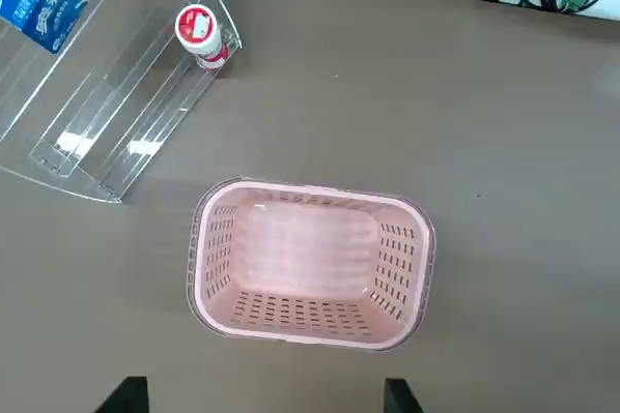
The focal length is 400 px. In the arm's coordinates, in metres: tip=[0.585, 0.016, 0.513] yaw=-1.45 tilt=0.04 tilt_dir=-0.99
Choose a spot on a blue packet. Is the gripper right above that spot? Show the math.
Blue packet: pixel (41, 16)
Going straight down, the gripper lands at: (278, 251)
Error right in the image ≈ -0.226 m
Error up in the image ≈ 0.255 m
Image right, in the arm's axes = (cos(yaw), sin(yaw)) = (cos(-1.45), sin(-1.45)) = (0.121, -0.993)
Image up, in the arm's axes = (-sin(yaw), cos(yaw)) = (0.993, 0.121)
Move = error right × image right + error up × image up = -0.226 × (0.121, -0.993) + 0.255 × (0.993, 0.121) = (0.226, 0.255) m
New position = tip + move = (0.585, 0.016) + (0.226, 0.255) = (0.811, 0.271) m
Distance to move = √(0.226² + 0.255²) = 0.341 m
Lined up (within 0.02 m)? 0.341 ≥ 0.02, so no
